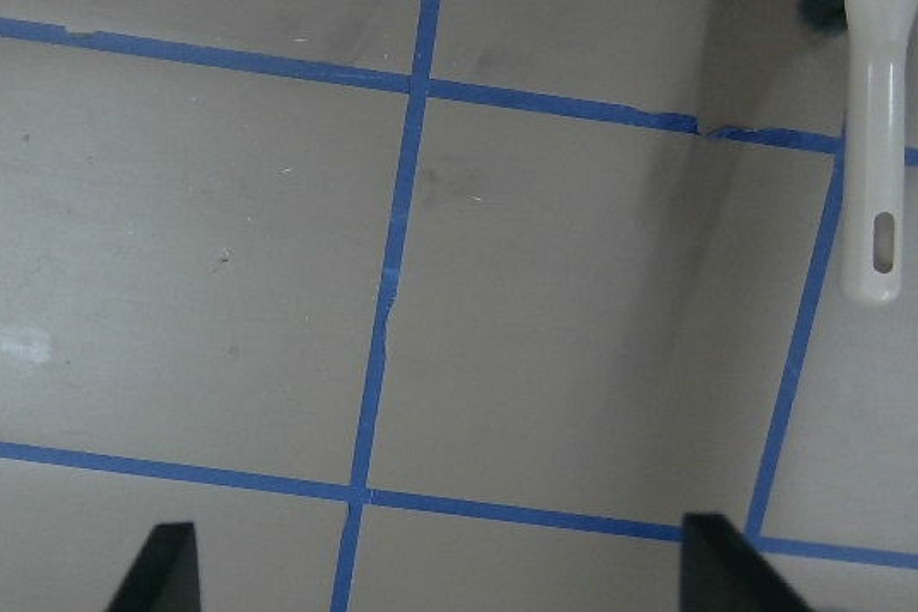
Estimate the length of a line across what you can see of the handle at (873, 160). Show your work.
True span ≈ 12.1 cm
Edge pixels: (870, 303), (877, 42)
Span in the image = √((877 − 870)² + (303 − 42)²) = 261 px
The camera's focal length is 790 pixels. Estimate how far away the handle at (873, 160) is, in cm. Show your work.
Distance = focal length × true span ÷ span in the image = 790 × 12.1 ÷ 261 = 36.6 cm
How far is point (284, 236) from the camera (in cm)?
44.0
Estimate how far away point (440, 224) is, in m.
0.44
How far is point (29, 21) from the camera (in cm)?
41.7
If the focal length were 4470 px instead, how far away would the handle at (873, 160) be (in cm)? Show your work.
Distance = focal length × true span ÷ span in the image = 4470 × 12.1 ÷ 261 = 207.2 cm
